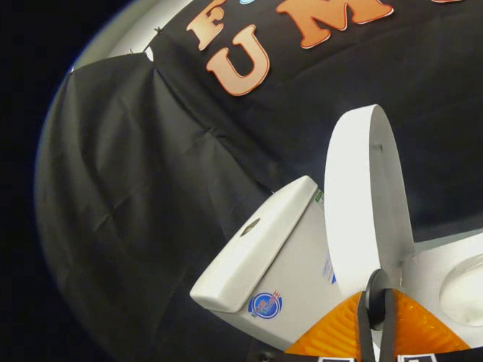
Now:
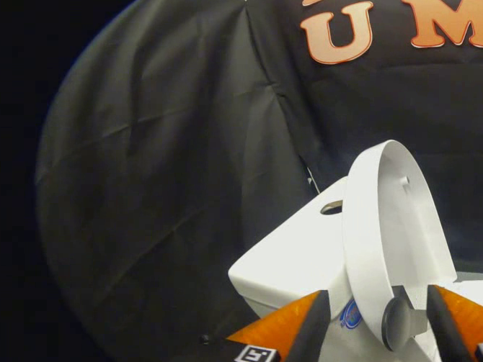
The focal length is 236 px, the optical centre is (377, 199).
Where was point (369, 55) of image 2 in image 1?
[273, 72]
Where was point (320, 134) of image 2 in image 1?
[270, 156]
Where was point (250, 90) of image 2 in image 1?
[192, 143]
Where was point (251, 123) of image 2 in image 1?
[206, 170]
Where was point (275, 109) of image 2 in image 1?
[220, 151]
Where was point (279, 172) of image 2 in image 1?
[249, 202]
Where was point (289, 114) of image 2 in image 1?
[235, 149]
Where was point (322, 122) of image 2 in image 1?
[265, 145]
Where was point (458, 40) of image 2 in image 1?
[342, 26]
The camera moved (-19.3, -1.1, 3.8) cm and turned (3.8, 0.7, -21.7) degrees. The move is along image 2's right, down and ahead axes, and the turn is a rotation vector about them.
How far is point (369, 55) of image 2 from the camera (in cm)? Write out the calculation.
Match in image 1: (273, 72)
Lens distortion: too large to triangulate
Depth by eye ≈ 92.9 cm
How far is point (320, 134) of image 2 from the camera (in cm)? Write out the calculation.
Match in image 1: (270, 156)
Lens distortion: too large to triangulate
Depth by eye ≈ 127.1 cm
